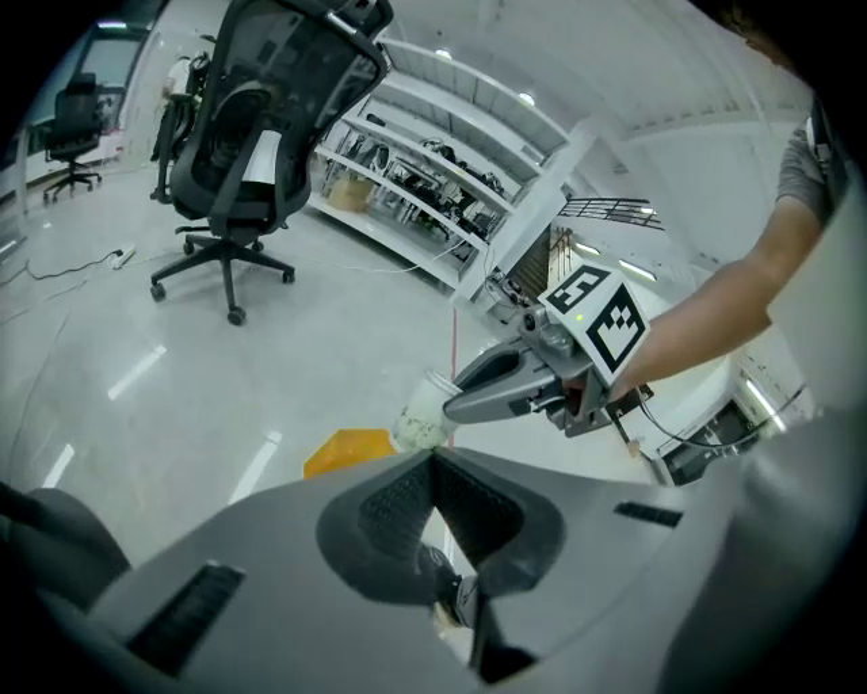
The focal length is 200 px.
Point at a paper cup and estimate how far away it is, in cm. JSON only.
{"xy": [423, 424], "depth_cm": 20.7}
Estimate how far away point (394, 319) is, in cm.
125.2
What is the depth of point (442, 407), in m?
0.20
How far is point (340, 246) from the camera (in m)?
1.57
